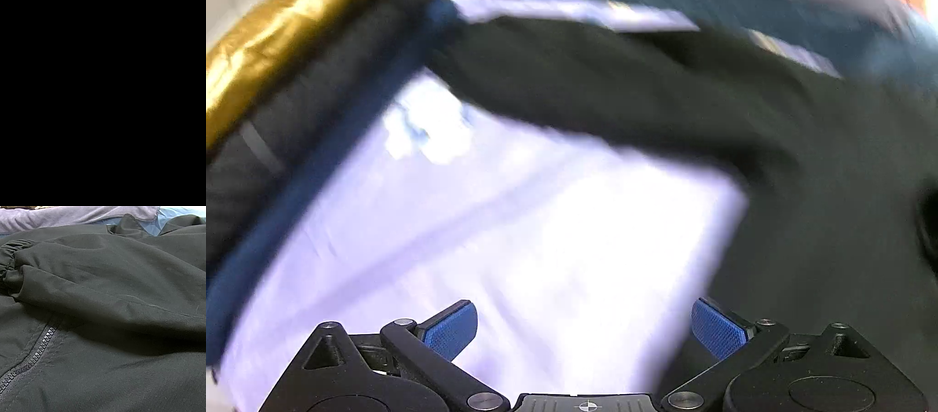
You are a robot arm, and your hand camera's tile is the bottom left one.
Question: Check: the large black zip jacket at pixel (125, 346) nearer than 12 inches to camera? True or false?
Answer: true

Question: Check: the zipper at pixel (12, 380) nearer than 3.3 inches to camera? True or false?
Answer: false

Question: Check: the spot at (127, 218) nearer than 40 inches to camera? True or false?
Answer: true

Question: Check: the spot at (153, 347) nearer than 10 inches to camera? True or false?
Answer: true

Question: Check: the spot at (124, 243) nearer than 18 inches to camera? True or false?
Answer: true

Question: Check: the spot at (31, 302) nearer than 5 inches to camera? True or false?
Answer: false

